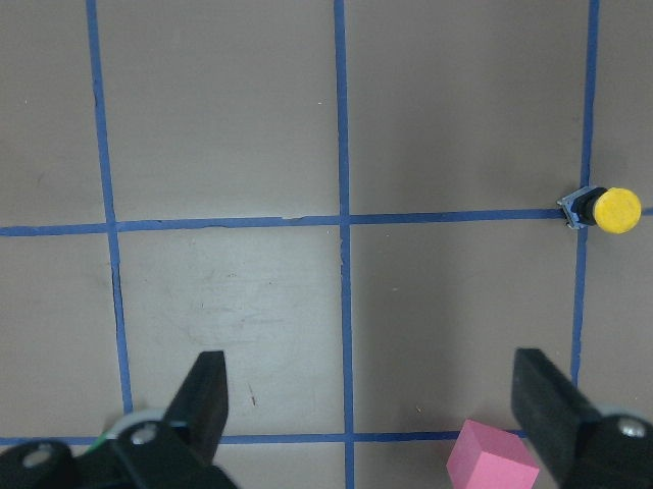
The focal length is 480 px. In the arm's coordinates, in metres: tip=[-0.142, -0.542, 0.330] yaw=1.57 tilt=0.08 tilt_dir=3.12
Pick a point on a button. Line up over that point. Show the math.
Button: pixel (601, 209)
Where the gripper would land: (353, 240)
Offset right in the picture: about 0.209 m
Offset up in the picture: about 0.033 m
Picture right, in the arm's axes = (cos(yaw), sin(yaw)) = (cos(1.57), sin(1.57)) = (0.001, 1.000)
Picture up, in the arm's axes = (-sin(yaw), cos(yaw)) = (-1.000, 0.001)
Move = offset right * picture right + offset up * picture up = 0.209 * (0.001, 1.000) + 0.033 * (-1.000, 0.001) = (-0.033, 0.209) m
New position = tip + move = (-0.142, -0.542) + (-0.033, 0.209) = (-0.175, -0.333) m
Distance to move = sqrt((-0.033)^2 + 0.209^2) = 0.212 m
Lined up already (within 0.02 m)? 0.212 >= 0.02, so no
